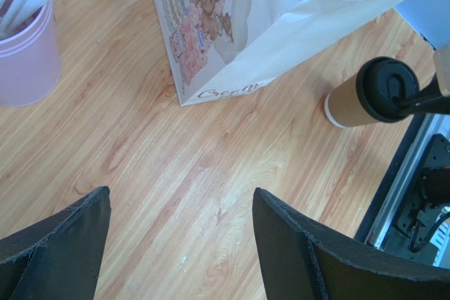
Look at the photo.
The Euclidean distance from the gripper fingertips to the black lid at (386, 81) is 0.39 meters.
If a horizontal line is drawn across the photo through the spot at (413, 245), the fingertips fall above it.
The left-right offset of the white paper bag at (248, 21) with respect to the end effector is 0.05 meters right.
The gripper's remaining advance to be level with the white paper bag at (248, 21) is 0.17 meters.
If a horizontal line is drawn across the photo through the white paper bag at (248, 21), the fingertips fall below it.
